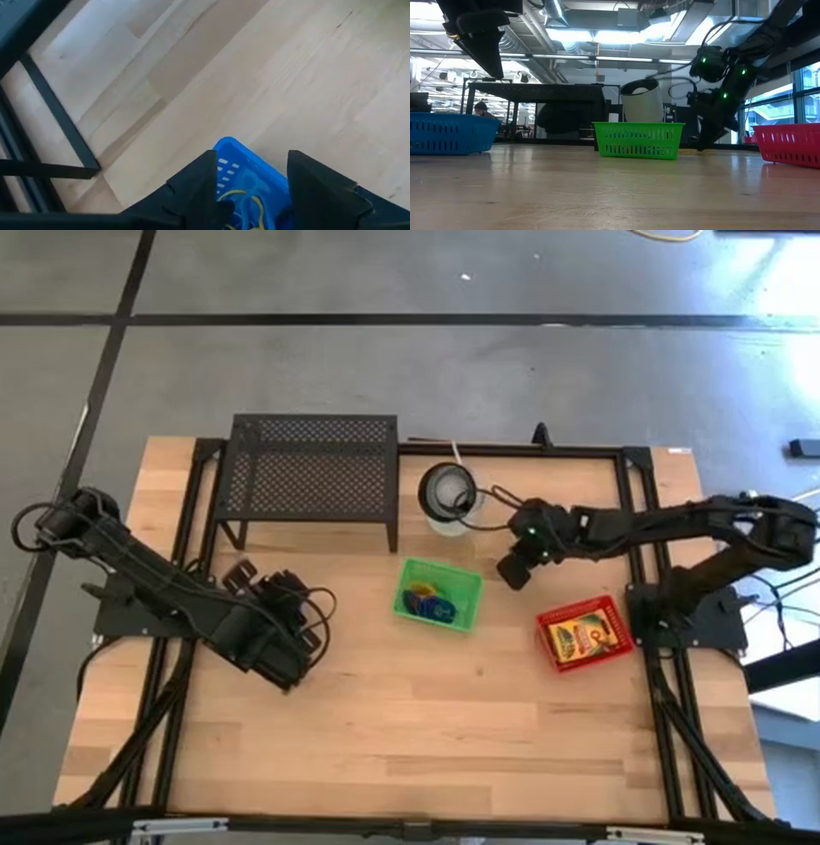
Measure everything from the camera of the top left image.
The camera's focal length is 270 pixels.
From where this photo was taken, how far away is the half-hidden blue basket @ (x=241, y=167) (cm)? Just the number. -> 23.1
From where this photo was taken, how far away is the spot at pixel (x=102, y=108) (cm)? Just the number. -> 32.0
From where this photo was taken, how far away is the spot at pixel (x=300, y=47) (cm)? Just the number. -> 24.6
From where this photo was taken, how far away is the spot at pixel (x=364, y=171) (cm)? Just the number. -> 20.1
